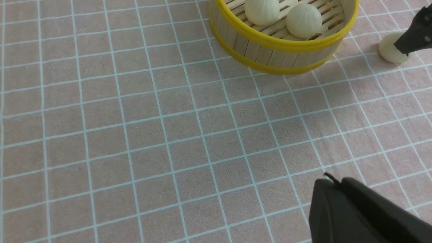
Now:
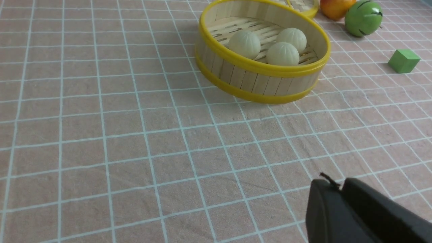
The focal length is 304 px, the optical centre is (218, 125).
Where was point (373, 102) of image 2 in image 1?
[400, 64]
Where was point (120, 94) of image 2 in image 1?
[135, 73]
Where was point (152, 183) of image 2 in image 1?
[170, 170]
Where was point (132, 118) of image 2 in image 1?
[149, 101]
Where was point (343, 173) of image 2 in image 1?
[352, 153]
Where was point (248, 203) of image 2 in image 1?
[257, 188]
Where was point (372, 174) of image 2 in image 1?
[382, 153]
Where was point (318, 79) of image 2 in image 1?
[341, 42]
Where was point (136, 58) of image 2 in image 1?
[148, 25]
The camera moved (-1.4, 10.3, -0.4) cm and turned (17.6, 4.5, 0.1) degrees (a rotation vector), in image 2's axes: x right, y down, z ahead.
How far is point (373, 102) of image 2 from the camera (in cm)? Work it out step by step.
Match in image 1: (400, 64)
Lens distortion: small
Corrected for the turn = (400, 64) rotated by (-17.6, -4.5, -0.1) degrees = (367, 159)
Disparity in y = 159 - 102 = 57 px
Pixels from centre = 159 - 125 = 34 px
Depth = (focal length × move down - pixels from centre × move ahead) / disparity = (304 × 10.3 - 34 × (-0.4)) / 57 = (3131.2 - (-13.6)) / 57 = 3144.8 / 57 = 55.2 cm
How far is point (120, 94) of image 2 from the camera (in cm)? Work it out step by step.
Match in image 1: (135, 73)
Lens distortion: small
Corrected for the turn = (135, 73) rotated by (-17.6, -4.5, -0.1) degrees = (109, 167)
Disparity in y = 167 - 94 = 73 px
Pixels from centre = 167 - 125 = 42 px
Depth = (focal length × move down - pixels from centre × move ahead) / disparity = (304 × 10.3 - 42 × (-0.4)) / 73 = (3131.2 - (-16.8)) / 73 = 3148 / 73 = 43.1 cm
